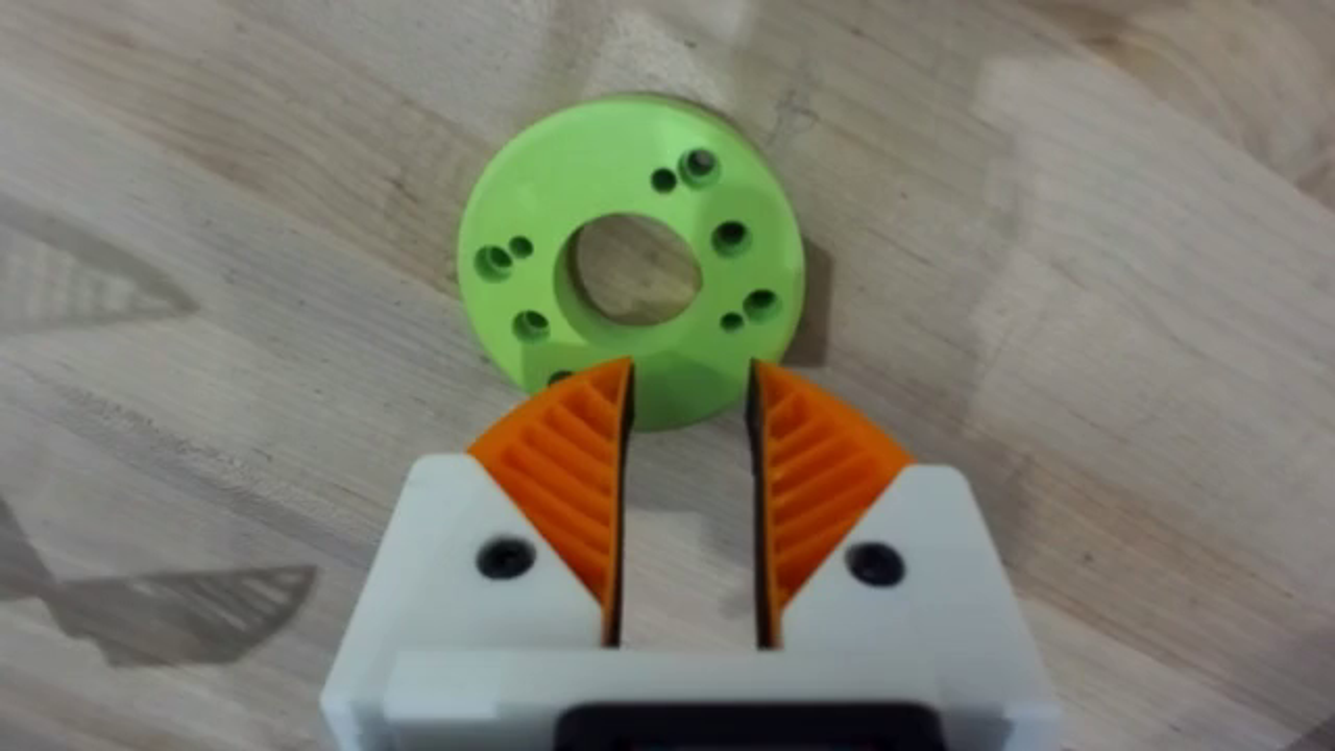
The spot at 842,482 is 4.3 inches above the table.
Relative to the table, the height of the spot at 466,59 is 0.0 inches.
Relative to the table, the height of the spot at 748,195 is 0.7 inches.
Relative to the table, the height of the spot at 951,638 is 5.4 inches.
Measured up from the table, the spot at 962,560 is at 5.0 inches.
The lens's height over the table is 8.0 inches.
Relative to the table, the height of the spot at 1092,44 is 0.0 inches.
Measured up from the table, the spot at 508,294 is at 0.8 inches.
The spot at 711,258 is 0.7 inches above the table.
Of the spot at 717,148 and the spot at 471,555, the spot at 717,148 is lower.
